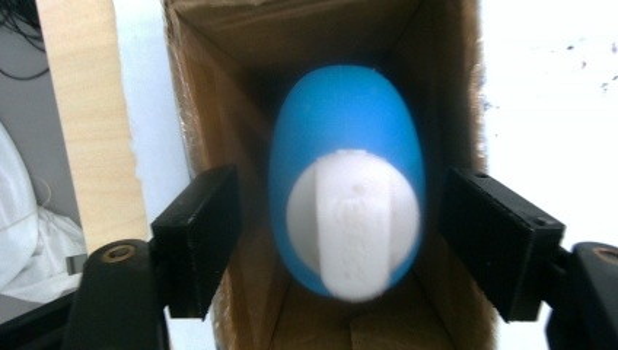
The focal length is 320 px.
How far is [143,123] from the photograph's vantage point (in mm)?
290

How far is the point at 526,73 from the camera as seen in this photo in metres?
0.248

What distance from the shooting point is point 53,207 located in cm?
105.5

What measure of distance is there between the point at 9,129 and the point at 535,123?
1430 mm

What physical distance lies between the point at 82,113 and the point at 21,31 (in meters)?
1.073

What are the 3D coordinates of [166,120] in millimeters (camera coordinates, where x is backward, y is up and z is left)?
(-286, 50, 129)

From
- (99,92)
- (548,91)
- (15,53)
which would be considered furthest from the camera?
(15,53)

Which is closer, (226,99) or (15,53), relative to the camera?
(226,99)

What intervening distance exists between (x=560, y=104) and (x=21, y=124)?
1407 mm

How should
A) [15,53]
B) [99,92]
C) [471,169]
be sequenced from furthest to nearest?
[15,53] > [99,92] > [471,169]

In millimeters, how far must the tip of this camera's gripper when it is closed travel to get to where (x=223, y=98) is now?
68

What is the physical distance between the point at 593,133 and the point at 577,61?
0.057m

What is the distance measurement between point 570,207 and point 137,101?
1.257 feet

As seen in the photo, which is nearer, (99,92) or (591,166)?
(591,166)

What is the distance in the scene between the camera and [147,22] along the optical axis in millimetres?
279

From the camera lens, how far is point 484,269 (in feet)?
0.263

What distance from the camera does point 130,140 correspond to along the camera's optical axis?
0.988ft

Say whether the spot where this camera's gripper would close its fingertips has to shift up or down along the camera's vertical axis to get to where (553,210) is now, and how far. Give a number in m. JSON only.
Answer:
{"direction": "down", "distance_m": 0.021}

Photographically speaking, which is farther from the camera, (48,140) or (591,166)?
(48,140)

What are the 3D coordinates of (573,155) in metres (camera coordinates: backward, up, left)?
(-0.251, 0.016, -0.211)

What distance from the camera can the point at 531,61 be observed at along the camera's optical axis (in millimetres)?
247

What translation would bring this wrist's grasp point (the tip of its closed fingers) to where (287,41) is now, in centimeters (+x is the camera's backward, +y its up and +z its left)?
(-3.3, 7.0, 2.0)

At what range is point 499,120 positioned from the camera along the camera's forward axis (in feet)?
0.831

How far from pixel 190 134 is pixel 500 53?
253 millimetres

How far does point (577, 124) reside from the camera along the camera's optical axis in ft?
0.815

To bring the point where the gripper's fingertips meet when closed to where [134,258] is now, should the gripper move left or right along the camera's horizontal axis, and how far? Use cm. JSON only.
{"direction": "left", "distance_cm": 4.6}

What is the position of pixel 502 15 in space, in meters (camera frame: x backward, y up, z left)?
(-0.246, 0.125, -0.151)
